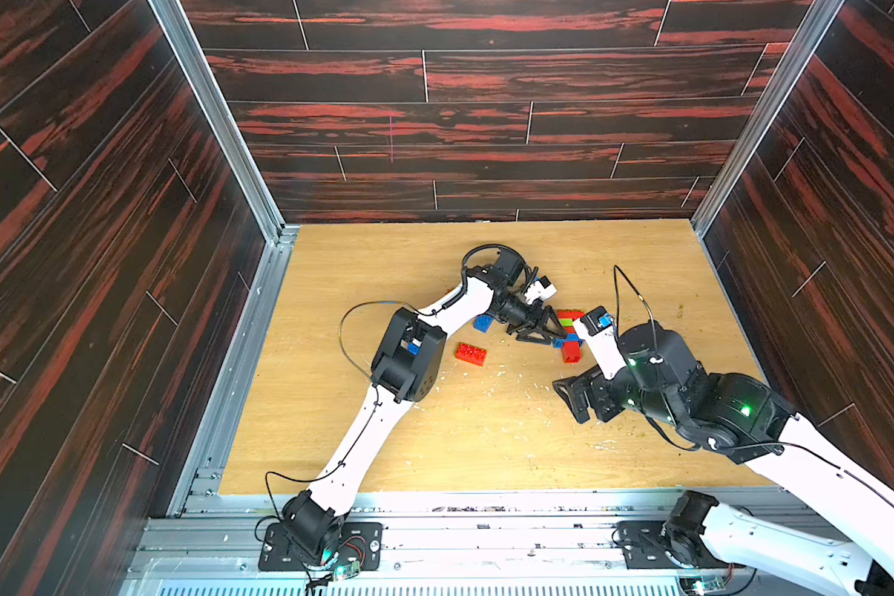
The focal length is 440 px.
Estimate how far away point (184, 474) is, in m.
0.876
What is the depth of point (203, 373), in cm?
94.6
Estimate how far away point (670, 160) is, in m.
1.083
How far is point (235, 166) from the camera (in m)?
1.054
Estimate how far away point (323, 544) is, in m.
0.653
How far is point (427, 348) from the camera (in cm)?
67.3
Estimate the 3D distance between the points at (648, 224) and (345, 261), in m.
0.836
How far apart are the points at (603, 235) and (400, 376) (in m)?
0.756
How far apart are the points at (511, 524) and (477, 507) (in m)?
0.070
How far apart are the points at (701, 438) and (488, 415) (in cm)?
49.1
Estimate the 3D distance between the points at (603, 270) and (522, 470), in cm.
54.2
